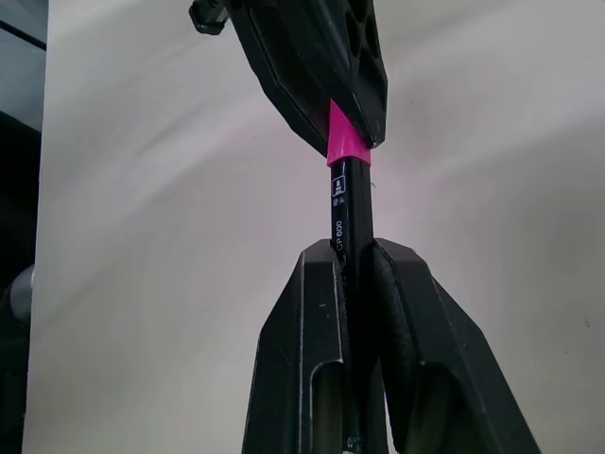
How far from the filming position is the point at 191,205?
0.236m

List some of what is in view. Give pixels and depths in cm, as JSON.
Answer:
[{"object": "marker", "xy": [349, 213], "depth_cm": 9.6}]

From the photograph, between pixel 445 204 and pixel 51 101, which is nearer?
pixel 445 204

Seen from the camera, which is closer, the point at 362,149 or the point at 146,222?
the point at 362,149

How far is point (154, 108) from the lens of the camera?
0.929ft

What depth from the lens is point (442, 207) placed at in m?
0.183

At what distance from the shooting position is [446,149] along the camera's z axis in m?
0.194

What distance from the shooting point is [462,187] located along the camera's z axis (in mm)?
185

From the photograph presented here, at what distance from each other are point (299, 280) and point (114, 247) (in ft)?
0.672

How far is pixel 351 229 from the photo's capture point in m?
0.094

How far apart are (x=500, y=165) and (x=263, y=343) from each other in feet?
0.558

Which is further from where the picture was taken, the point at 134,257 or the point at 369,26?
the point at 134,257

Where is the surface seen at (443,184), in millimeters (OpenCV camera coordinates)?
(74, -21, 187)

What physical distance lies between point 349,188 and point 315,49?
3.7cm

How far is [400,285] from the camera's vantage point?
0.068 metres

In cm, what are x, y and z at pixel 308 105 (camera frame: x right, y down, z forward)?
(0.3, -3.6, 11.2)

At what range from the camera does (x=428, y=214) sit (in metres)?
0.183

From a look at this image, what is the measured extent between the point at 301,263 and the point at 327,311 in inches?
0.64
